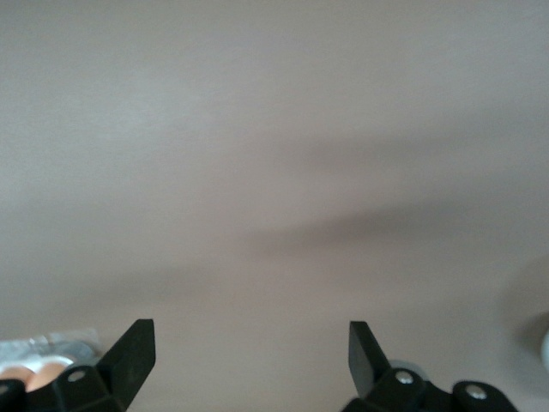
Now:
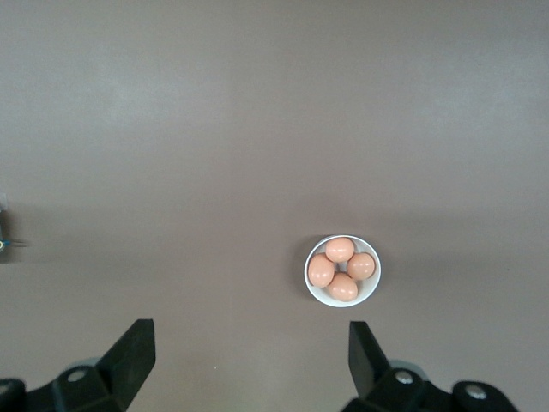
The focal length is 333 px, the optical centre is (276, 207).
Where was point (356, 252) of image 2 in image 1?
out of view
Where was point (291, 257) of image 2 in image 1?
[517, 344]
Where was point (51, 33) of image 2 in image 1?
[119, 91]
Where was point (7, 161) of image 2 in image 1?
[90, 285]
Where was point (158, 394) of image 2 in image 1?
out of view
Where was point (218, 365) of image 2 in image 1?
out of view
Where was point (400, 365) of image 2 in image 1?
on the gripper
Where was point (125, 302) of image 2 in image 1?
out of view
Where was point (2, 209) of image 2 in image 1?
[95, 349]
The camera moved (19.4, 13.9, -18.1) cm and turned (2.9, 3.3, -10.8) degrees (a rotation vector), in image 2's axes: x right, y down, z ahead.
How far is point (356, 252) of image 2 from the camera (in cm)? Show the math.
Match in image 1: out of view, so can't triangulate
Depth by eye ~ 54.1 cm
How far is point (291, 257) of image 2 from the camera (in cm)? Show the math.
Match in image 1: (517, 344)
Lens distortion: small
Without the rotation = (517, 344) rotated by (-2.9, -3.3, 10.8) degrees = (464, 399)
Parallax in x = 464 - 291 = 173 px
Pixels from centre = 464 - 276 = 188 px
Depth = (focal length * move right - pixels from centre * move ahead) / parallax = (333 * 19.4 - 188 * (-18.1)) / 173 = (6460.2 - (-3402.8)) / 173 = 9863 / 173 = 57.0 cm
